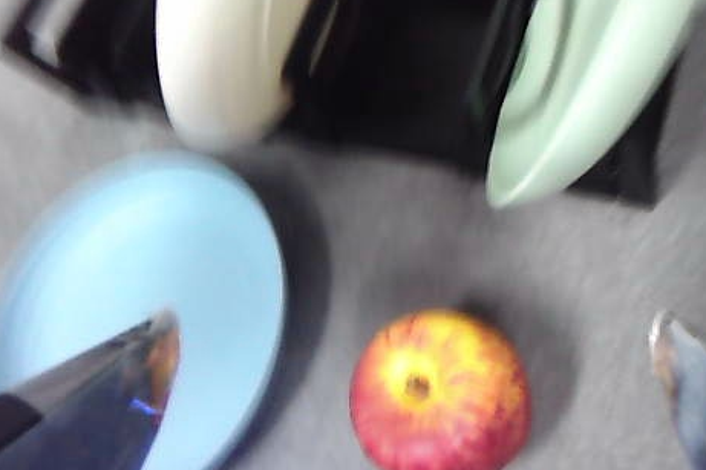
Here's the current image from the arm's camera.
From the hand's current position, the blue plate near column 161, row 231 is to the left.
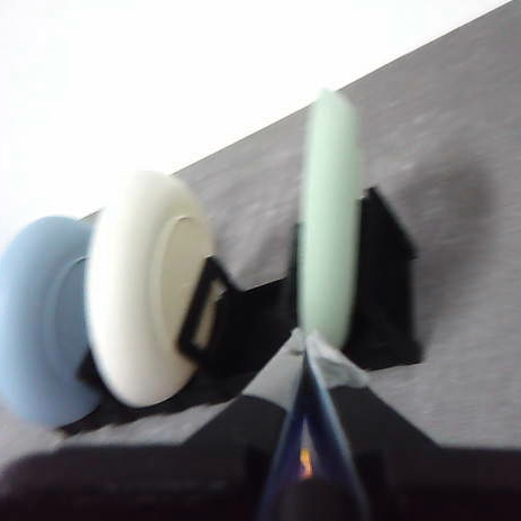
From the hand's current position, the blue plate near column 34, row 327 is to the left.
